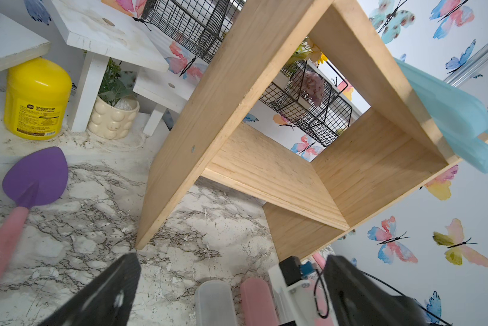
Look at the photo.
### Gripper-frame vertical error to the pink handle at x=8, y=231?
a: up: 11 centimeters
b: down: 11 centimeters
b

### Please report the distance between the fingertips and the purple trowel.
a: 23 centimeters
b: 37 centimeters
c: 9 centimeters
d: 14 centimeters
b

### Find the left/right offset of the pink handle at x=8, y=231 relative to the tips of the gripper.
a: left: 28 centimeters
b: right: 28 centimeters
a

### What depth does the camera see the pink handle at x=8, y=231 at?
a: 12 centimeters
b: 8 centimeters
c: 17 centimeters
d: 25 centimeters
d

